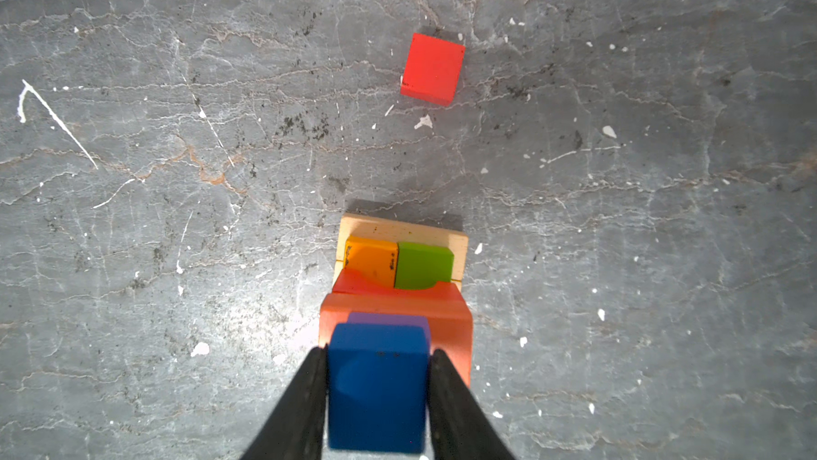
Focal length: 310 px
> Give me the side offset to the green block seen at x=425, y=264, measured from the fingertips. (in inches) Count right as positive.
+1.1
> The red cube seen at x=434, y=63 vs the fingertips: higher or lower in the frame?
higher
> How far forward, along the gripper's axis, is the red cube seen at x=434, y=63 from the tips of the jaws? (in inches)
4.7
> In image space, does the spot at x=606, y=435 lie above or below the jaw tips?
below
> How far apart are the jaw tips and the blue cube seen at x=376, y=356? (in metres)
0.010
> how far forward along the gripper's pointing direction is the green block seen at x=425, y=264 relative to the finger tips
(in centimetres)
6.5
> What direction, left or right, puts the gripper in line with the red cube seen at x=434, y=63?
right
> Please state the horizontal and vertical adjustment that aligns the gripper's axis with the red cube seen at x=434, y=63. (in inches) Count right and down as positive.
+1.3, -2.7
